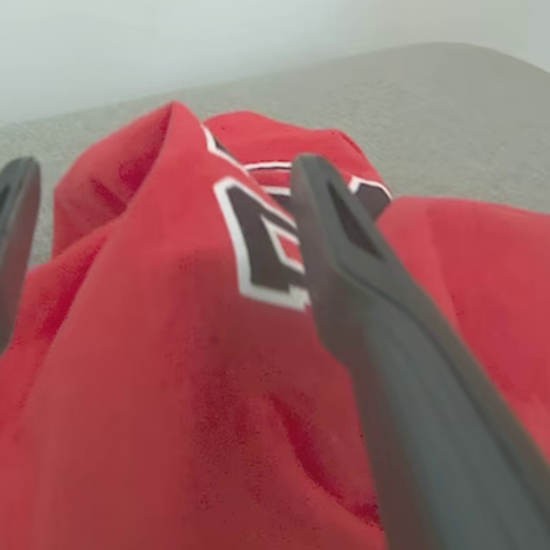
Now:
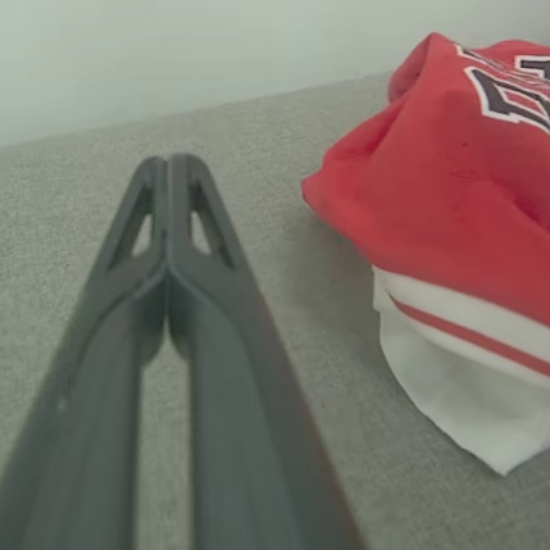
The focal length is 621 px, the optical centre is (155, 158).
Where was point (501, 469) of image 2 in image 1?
out of view
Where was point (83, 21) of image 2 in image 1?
out of view
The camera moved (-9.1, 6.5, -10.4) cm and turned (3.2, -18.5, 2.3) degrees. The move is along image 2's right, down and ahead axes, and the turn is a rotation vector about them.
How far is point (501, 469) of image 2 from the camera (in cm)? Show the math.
In image 1: out of view, so can't triangulate
Depth by eye ≈ 19.2 cm
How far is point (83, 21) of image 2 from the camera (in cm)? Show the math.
In image 1: out of view, so can't triangulate
Depth by eye ≈ 52.4 cm
